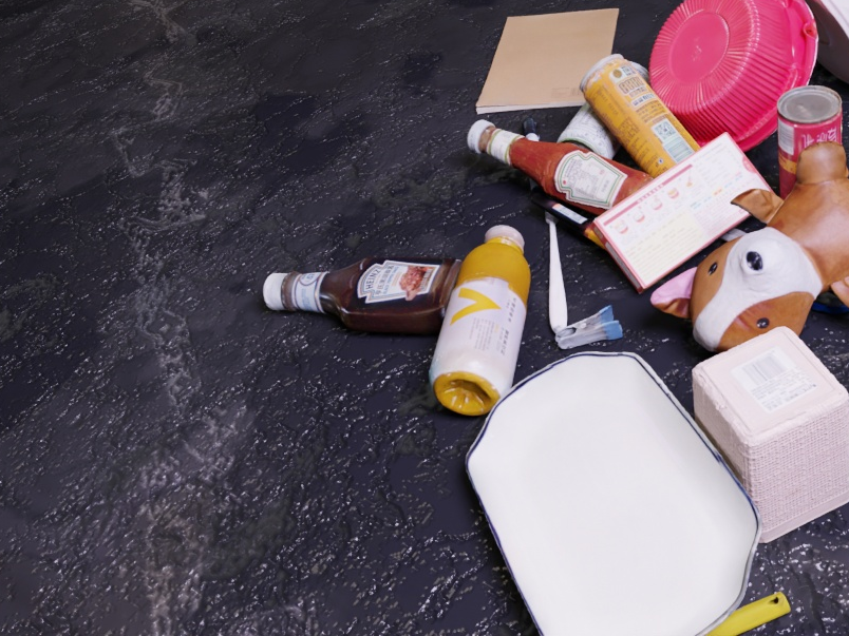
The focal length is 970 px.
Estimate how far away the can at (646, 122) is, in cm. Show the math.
Edges: (595, 64), (674, 166)
Physical size across the view ~ 12.7 cm
Size in pixels = sqrt((674 - 595)**2 + (166 - 64)**2) = 129 px
Distance = focal length * physical size / size in pixels = 970 * 12.7 / 129 = 95.5 cm
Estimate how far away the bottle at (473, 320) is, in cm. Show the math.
Edges: (509, 225), (462, 415)
Physical size across the view ~ 16.9 cm
Size in pixels = sqrt((509 - 462)**2 + (415 - 225)**2) = 196 px
Distance = focal length * physical size / size in pixels = 970 * 16.9 / 196 = 83.6 cm
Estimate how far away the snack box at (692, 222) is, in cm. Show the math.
Edges: (612, 257), (749, 159)
Physical size across the view ~ 15.3 cm
Size in pixels = sqrt((749 - 612)**2 + (257 - 159)**2) = 168 px
Distance = focal length * physical size / size in pixels = 970 * 15.3 / 168 = 88.3 cm
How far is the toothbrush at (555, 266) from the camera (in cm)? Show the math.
Edges: (552, 215), (556, 334)
Physical size across the view ~ 11.2 cm
Size in pixels = sqrt((556 - 552)**2 + (334 - 215)**2) = 119 px
Distance = focal length * physical size / size in pixels = 970 * 11.2 / 119 = 91.3 cm
